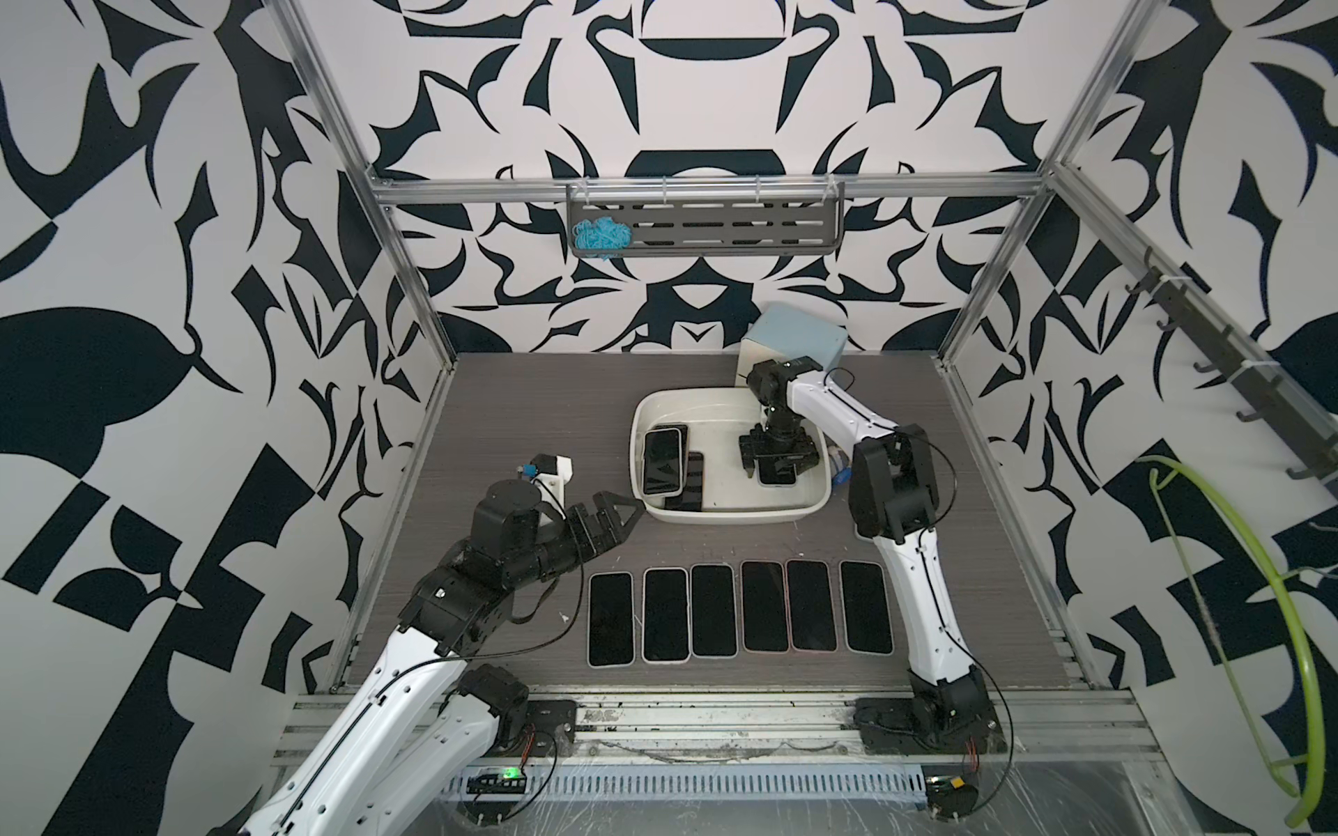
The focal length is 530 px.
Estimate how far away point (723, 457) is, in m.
1.052
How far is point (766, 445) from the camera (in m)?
0.934
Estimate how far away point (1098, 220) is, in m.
0.799
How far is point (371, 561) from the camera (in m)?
0.968
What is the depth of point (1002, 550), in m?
0.937
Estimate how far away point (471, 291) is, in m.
1.138
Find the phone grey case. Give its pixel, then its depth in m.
(713, 631), 0.824 m
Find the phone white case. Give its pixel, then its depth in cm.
(665, 590), 87.7 cm
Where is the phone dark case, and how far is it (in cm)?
(766, 628), 83.5 cm
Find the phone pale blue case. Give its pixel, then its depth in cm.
(611, 596), 86.8 cm
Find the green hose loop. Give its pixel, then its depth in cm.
(1154, 460), 72.3 cm
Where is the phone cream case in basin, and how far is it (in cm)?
(663, 448), 106.1 cm
